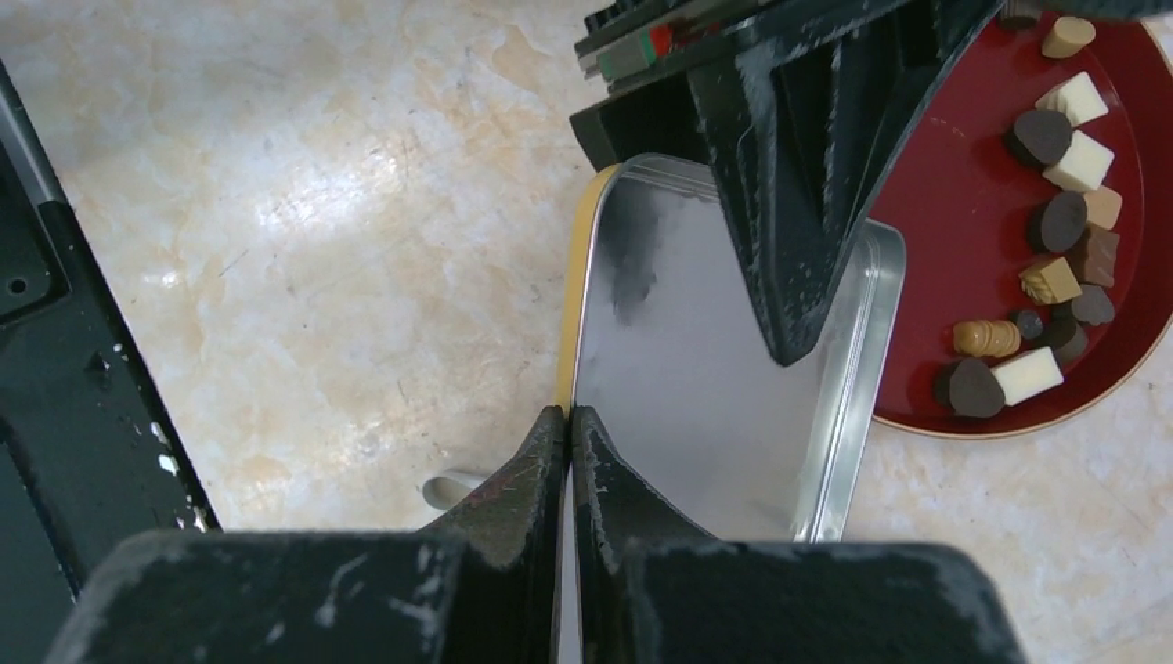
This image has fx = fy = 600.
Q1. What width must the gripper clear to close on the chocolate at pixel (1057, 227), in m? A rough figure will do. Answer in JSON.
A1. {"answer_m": 0.03}

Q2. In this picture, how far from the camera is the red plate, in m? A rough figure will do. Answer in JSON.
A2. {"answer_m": 0.35}

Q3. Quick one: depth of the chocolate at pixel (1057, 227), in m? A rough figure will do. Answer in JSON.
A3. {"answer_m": 0.33}

